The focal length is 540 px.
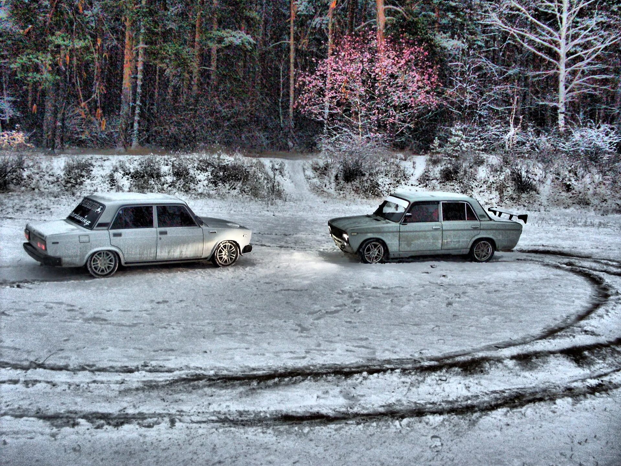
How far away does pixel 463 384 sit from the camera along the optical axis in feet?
19.4

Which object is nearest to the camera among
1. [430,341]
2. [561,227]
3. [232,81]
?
[430,341]

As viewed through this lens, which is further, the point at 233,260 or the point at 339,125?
the point at 339,125

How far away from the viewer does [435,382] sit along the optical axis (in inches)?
234

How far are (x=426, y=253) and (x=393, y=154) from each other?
15395 mm

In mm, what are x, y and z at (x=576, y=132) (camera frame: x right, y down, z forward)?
(12505, -4719, 25150)

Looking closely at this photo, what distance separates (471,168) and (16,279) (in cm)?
2047

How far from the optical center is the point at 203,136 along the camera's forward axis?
3011 centimetres

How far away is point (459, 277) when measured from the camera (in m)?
10.6

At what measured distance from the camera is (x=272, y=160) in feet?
84.7

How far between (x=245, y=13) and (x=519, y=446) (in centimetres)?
3460

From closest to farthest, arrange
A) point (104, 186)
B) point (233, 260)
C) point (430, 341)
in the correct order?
point (430, 341), point (233, 260), point (104, 186)

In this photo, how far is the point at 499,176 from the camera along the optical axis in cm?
2459

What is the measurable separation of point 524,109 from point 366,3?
15.2 m

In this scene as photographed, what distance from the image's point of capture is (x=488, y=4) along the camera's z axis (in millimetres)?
28623

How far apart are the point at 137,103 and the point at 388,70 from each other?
13601 mm

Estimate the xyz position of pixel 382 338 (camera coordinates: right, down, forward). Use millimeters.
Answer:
(967, 1413, 7183)

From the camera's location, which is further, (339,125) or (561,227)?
(339,125)

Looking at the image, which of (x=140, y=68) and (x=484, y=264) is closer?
(x=484, y=264)

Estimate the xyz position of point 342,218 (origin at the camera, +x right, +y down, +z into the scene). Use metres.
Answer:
(0.74, -0.33, 12.48)

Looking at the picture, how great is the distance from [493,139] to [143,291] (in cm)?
2324

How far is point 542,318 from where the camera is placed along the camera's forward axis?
8.23 metres

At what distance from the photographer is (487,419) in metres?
5.17
